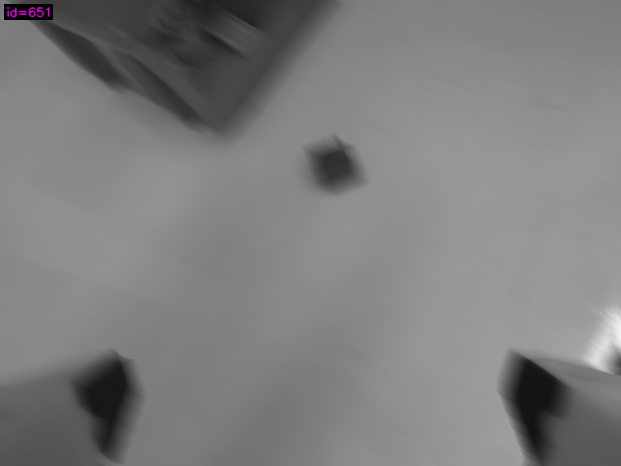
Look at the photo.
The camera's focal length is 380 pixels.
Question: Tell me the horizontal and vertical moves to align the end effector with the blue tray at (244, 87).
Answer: 6.5 centimeters left and 4.0 centimeters up to line up with the blue tray at (244, 87).

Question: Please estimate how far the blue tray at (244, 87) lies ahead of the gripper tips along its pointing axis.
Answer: Roughly 30.1 centimeters ahead of the tips.

